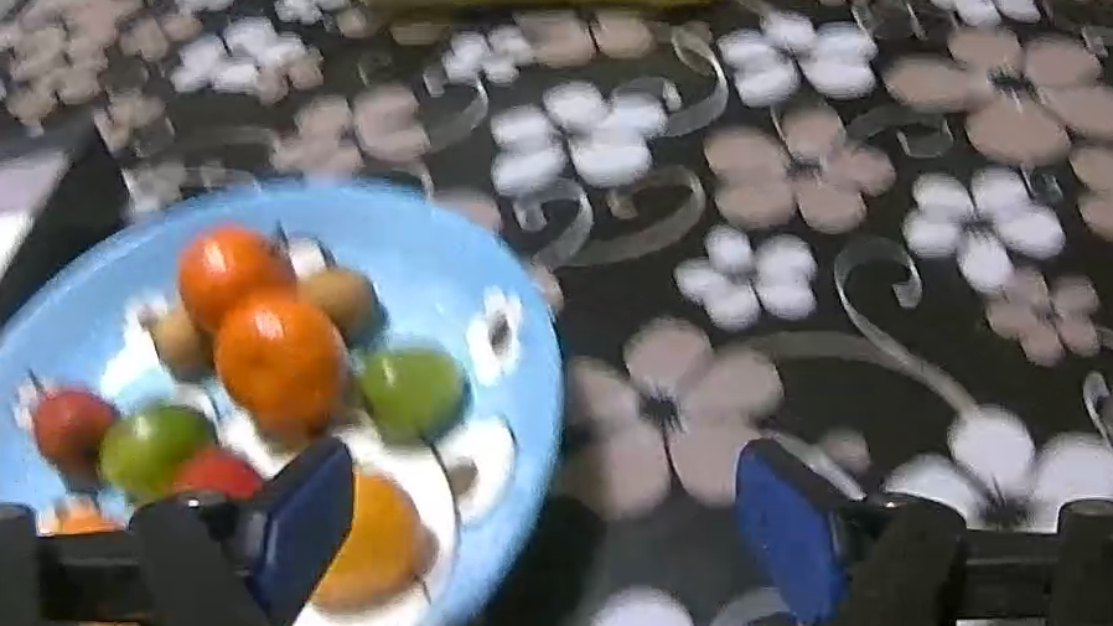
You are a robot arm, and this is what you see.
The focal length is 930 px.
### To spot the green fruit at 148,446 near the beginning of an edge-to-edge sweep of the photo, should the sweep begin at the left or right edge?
left

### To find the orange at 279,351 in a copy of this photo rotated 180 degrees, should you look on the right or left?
right

